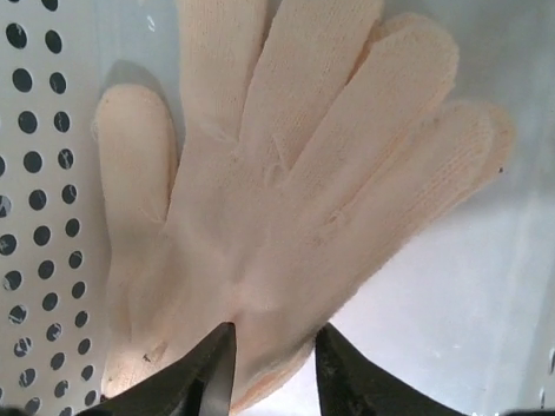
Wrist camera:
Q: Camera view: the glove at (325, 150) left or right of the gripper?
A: The answer is right.
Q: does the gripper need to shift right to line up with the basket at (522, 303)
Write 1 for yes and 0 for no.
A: 1
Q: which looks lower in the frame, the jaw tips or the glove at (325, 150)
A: In the frame, the jaw tips appear lower than the glove at (325, 150).
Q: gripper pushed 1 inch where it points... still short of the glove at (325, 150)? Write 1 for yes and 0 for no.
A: 1
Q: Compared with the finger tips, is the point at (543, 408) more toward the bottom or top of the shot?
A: The point at (543, 408) is closer to the bottom edge than the finger tips.
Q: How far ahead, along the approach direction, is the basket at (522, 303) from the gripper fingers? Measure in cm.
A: Close to 1.4 centimeters.
